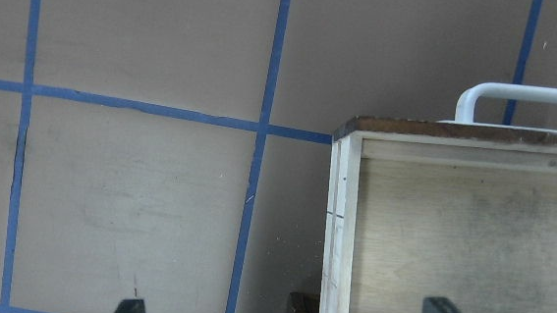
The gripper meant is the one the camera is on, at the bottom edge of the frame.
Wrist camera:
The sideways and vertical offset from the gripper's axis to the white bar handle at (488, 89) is 171 millimeters right and 75 millimeters up.
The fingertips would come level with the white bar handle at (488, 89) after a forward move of 227 millimeters.
